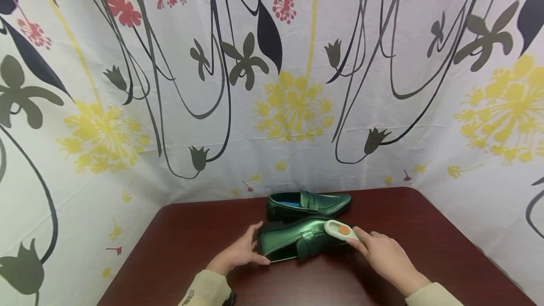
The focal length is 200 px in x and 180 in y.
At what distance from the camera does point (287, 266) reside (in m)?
0.550

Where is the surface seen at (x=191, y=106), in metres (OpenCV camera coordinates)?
(-0.222, -0.148, 0.590)

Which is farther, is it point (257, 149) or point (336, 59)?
point (257, 149)

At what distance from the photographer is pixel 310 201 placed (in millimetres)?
664

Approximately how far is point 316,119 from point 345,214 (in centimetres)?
36.5

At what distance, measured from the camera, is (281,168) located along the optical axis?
72.5cm

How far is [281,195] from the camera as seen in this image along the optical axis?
69.6cm

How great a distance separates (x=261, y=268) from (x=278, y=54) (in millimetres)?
632

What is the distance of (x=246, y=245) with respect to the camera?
51.3 cm

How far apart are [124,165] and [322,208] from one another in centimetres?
62.7

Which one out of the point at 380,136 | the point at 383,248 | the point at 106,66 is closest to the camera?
the point at 383,248

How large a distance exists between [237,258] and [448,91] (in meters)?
0.748

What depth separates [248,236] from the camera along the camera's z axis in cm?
54.3

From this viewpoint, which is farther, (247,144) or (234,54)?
(247,144)

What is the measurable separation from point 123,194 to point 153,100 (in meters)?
0.344

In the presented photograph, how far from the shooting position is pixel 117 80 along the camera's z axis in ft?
1.825

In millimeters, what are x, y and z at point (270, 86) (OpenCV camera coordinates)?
(9, -206, 573)

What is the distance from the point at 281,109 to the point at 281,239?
1.330 ft

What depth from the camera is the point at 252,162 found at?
2.312ft

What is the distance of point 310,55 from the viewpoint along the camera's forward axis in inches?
20.63

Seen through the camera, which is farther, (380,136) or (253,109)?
(380,136)

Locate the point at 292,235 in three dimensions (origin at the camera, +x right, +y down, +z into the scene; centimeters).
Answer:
(6.7, 24.8, 54.4)

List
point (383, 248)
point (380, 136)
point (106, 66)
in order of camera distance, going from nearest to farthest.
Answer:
point (383, 248), point (106, 66), point (380, 136)
